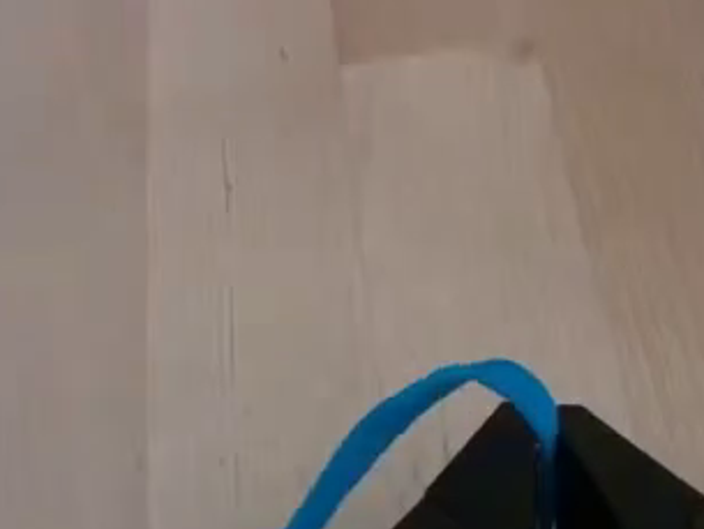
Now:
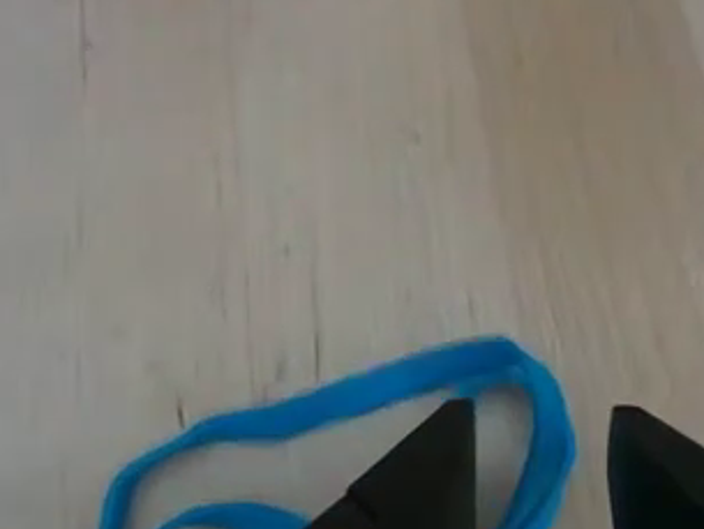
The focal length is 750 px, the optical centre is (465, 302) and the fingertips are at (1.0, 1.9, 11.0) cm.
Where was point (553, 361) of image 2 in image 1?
[662, 451]
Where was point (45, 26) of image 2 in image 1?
[191, 171]
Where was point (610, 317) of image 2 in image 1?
out of view
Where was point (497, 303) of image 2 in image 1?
[609, 398]
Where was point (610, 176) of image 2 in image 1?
out of view
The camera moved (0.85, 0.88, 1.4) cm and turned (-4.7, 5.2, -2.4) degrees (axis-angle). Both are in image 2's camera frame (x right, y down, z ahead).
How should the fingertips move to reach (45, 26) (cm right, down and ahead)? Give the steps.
Same point in image 1: (191, 171)
Lens distortion: too large to triangulate
Estimated depth ≈ 15.2 cm
Right of the camera = (x − centre x) × depth / focal length = (45 − 465) × 15.2 / 750 = -8.5 cm
Down from the camera = (y − centre y) × depth / focal length = (26 − 302) × 15.2 / 750 = -5.6 cm
Offset = (right, down, depth) − fingertips = (-8.5, -5.6, 15.2) − (1.0, 1.9, 11.0) = (-9.5, -7.5, 4.2) cm
If I closed now, would that point be between the fingertips? no
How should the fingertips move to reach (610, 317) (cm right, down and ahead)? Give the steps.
Same point in image 1: out of view, so can't triangulate
Estimated depth ≈ 14.1 cm
Right of the camera = (x − centre x) × depth / focal length = (610 − 465) × 14.1 / 750 = 2.7 cm
Down from the camera = (y − centre y) × depth / focal length = (317 − 302) × 14.1 / 750 = 0.3 cm
Offset = (right, down, depth) − fingertips = (2.7, 0.3, 14.1) − (1.0, 1.9, 11.0) = (1.7, -1.6, 3.1) cm
If I closed now, would that point be between the fingertips? no
